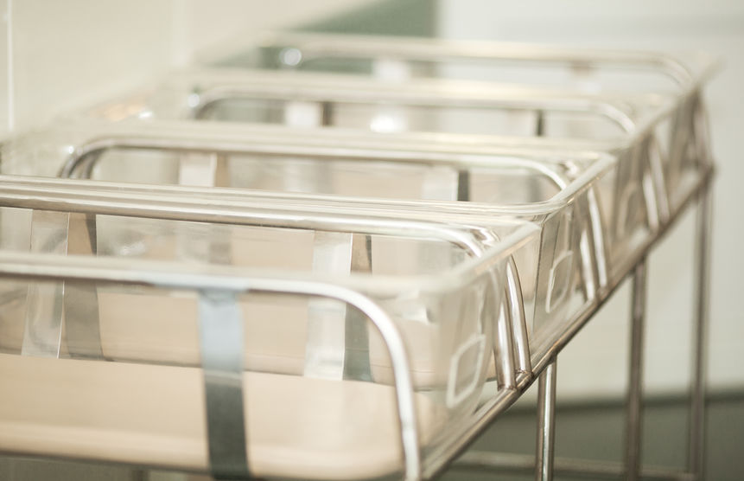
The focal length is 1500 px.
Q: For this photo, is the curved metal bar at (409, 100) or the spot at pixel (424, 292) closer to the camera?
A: spot at pixel (424, 292)
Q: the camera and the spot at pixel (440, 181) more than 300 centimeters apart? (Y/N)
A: N
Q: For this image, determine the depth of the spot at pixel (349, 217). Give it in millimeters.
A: 1540
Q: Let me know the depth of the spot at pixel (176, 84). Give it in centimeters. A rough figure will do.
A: 230
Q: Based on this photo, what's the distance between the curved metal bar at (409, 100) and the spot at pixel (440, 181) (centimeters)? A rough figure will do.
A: 35
